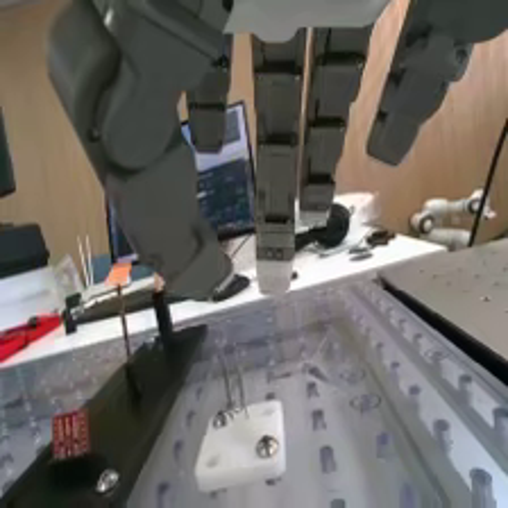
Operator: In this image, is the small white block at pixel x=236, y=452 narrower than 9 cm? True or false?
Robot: True.
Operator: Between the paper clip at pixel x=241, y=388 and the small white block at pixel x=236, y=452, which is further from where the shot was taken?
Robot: paper clip
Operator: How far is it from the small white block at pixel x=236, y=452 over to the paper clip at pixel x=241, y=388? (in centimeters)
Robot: 6.4
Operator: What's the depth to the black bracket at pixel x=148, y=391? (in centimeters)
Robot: 21.2
